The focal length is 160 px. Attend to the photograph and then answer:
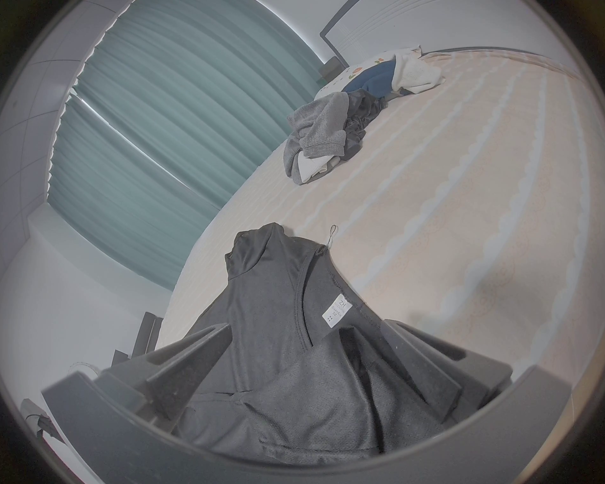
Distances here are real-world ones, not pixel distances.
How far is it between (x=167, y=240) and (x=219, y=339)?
2.23 metres

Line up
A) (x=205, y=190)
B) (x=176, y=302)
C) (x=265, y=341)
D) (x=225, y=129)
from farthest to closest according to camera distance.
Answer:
(x=205, y=190)
(x=225, y=129)
(x=176, y=302)
(x=265, y=341)

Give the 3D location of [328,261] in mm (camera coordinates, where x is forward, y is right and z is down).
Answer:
(202, 32, 25)

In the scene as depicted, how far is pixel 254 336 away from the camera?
8.48 inches

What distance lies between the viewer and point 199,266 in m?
0.72

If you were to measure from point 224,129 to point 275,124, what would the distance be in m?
0.45

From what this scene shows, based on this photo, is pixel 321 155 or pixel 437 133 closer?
pixel 437 133

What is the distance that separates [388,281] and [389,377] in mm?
83

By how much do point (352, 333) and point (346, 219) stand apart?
15.0 centimetres

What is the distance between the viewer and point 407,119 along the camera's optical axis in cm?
24.8

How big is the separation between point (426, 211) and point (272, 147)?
1551 millimetres

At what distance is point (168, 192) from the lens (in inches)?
53.24

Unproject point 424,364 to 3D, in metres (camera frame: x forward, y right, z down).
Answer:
(0.049, 0.051, 0.051)

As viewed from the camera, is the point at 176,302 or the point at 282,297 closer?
the point at 282,297

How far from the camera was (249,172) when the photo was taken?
1471 millimetres

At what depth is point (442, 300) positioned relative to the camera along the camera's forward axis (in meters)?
0.10

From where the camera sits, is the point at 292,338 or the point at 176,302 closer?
the point at 292,338

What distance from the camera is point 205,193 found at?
58.16 inches

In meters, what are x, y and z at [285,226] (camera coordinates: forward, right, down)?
(0.330, -0.035, -0.031)

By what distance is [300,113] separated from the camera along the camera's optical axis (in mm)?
339

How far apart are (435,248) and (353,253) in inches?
3.48

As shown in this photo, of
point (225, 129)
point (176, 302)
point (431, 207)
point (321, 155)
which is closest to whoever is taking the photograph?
point (431, 207)

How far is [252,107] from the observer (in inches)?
44.81
